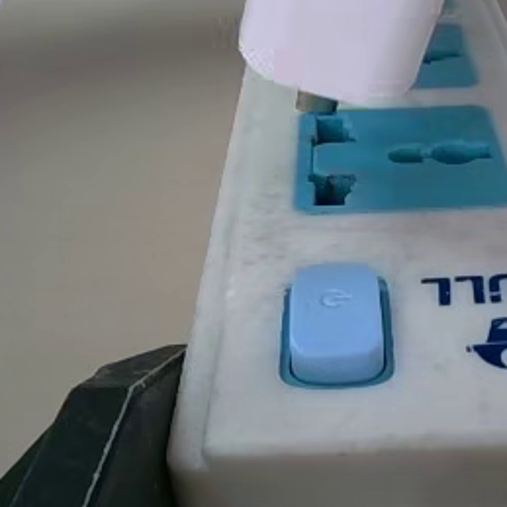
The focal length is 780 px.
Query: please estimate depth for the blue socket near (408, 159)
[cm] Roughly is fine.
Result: It's 12 centimetres away.
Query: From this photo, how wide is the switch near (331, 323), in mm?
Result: roughly 11 millimetres
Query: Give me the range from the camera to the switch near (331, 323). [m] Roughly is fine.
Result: Looks like 0.09 metres.
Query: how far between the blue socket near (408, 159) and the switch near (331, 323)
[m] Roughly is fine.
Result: Estimated: 0.04 metres.
